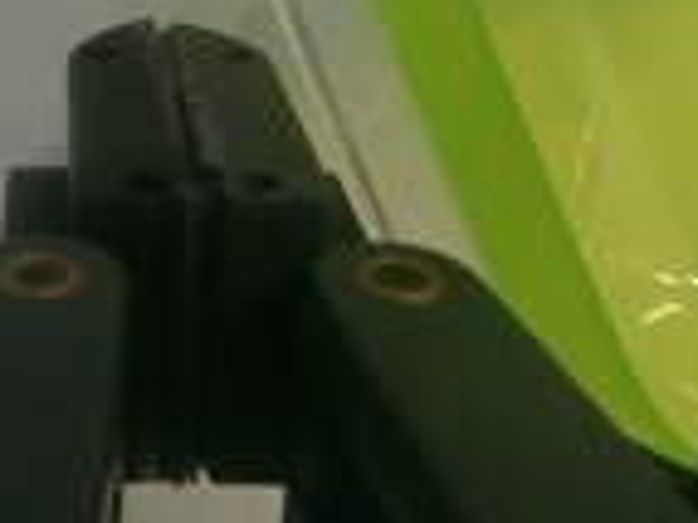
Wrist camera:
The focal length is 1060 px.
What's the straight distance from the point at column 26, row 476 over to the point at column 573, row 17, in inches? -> Around 4.9 inches.
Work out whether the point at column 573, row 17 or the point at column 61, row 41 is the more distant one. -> The point at column 573, row 17.
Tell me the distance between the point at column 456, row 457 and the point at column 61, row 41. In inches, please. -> Around 3.3 inches.
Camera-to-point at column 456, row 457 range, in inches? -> Around 2.6 inches.
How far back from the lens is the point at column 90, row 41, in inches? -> Around 4.8 inches.
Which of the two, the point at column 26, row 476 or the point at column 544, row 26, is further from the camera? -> The point at column 544, row 26.
